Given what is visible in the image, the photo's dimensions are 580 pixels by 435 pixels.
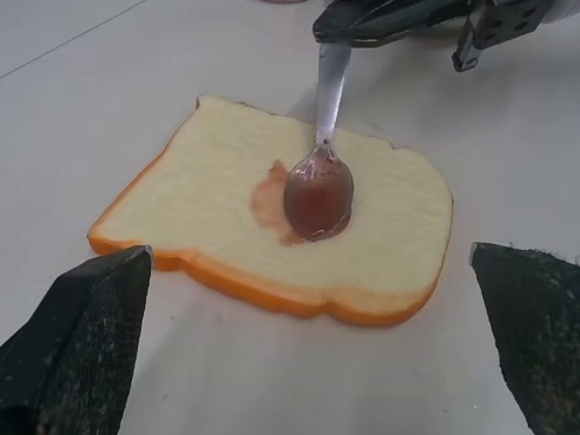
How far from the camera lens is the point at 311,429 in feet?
0.473

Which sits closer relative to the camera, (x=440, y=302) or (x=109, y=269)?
(x=109, y=269)

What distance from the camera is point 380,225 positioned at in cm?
19.0

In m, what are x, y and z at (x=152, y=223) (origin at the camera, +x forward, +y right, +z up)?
(0.190, -0.056, -0.003)

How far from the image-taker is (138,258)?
9.7 cm

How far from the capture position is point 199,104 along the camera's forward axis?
0.823ft

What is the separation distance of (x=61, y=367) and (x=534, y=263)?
3.02 inches

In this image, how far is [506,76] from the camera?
29.4 cm

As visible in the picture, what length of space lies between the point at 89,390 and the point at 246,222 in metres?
0.127

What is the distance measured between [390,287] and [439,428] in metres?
0.048

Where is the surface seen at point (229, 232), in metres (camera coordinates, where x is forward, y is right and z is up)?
(0.187, -0.025, -0.006)

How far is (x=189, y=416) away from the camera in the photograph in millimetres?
146

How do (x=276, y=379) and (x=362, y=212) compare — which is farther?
(x=362, y=212)

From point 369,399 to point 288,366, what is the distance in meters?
0.029

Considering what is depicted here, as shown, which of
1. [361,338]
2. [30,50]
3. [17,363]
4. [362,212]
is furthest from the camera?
[30,50]

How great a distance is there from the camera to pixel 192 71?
0.963 feet

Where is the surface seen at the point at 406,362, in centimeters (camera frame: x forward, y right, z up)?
(16.1, 4.0, -5.0)

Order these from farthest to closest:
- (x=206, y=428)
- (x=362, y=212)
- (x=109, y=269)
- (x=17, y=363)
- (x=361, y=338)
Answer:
(x=362, y=212) → (x=361, y=338) → (x=206, y=428) → (x=109, y=269) → (x=17, y=363)

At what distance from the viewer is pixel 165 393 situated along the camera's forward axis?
151 mm

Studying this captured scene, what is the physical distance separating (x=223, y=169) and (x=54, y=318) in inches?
6.02

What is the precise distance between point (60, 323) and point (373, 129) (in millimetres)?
213

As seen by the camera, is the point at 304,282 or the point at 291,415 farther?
the point at 304,282

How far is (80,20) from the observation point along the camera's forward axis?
34.3 cm
